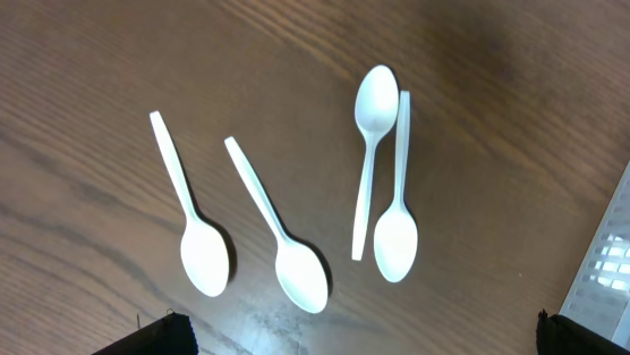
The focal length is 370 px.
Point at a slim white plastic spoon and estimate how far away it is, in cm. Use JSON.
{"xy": [375, 107], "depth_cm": 32.0}
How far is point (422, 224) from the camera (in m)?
0.328
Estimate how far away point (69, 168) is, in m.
0.315
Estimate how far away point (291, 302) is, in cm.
31.9
